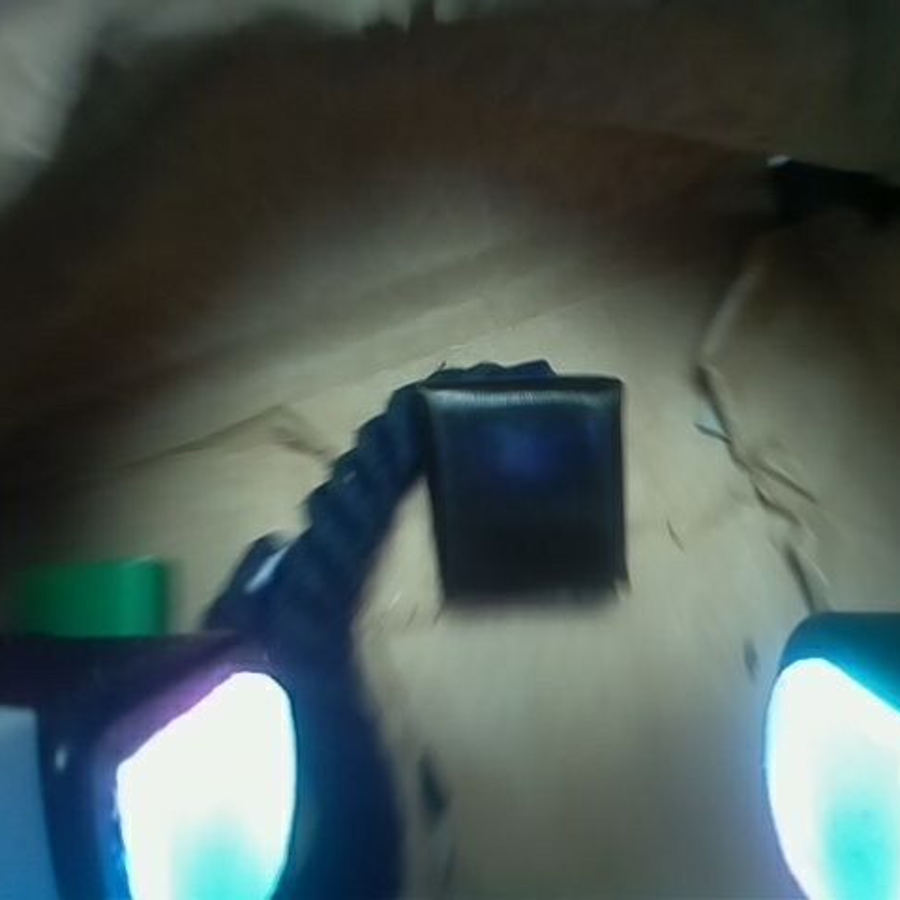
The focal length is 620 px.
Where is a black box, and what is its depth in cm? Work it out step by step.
Location: (527, 488)
Opposite edges: (428, 486), (623, 481)
Size in the image = √((623 − 428)² + (486 − 481)²) = 195 px
Physical size ≈ 4.2 cm
Distance = focal length × physical size / size in the image = 620 × 4.2 / 195 = 13.4 cm
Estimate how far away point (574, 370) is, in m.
0.162
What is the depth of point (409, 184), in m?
0.149
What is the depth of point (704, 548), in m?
0.155
